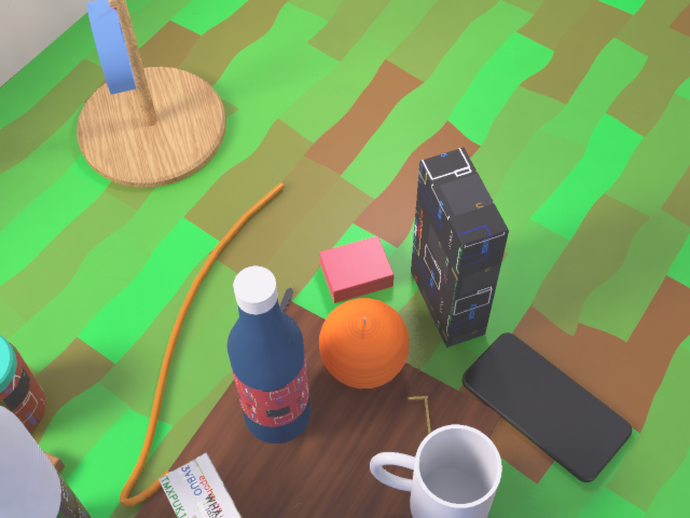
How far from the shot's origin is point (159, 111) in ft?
3.563

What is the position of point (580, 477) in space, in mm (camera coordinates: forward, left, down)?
(878, -203, 188)

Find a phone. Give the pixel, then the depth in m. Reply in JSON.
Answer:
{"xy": [547, 407], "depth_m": 0.911}

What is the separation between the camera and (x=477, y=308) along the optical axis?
2.961ft

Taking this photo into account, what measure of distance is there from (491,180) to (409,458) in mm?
355

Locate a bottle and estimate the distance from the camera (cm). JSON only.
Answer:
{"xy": [267, 360], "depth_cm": 77.3}

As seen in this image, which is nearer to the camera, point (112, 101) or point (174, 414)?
point (174, 414)

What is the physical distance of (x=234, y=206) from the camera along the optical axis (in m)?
1.038

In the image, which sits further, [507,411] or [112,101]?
[112,101]

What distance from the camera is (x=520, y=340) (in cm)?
94.6

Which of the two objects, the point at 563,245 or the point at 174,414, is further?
the point at 563,245

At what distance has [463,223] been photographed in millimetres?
807

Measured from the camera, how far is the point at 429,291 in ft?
3.105

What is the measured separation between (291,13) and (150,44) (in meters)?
0.166

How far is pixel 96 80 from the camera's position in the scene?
1.128m

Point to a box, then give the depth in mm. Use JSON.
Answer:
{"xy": [456, 246], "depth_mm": 815}

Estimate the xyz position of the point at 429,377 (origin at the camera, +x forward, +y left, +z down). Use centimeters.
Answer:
(93.4, -7.8, 10.8)

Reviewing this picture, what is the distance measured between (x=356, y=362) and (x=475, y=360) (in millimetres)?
127

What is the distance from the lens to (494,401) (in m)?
0.914

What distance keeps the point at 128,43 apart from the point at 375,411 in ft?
1.370

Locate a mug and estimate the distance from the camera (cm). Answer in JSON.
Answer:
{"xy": [446, 473], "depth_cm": 88.2}
